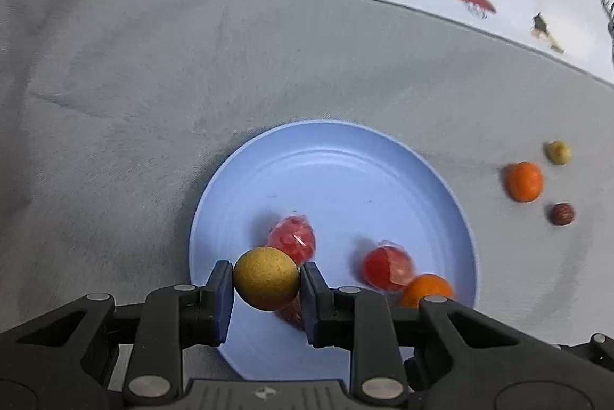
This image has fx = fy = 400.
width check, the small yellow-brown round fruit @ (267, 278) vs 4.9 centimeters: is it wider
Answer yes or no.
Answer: no
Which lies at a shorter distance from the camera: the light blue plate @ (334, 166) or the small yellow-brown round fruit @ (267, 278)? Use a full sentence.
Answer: The light blue plate @ (334, 166) and the small yellow-brown round fruit @ (267, 278) differ in depth, and the closer of them is the small yellow-brown round fruit.
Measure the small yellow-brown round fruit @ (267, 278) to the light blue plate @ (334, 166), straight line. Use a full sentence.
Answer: The actual distance between the small yellow-brown round fruit @ (267, 278) and the light blue plate @ (334, 166) is close to 16.1 centimeters.
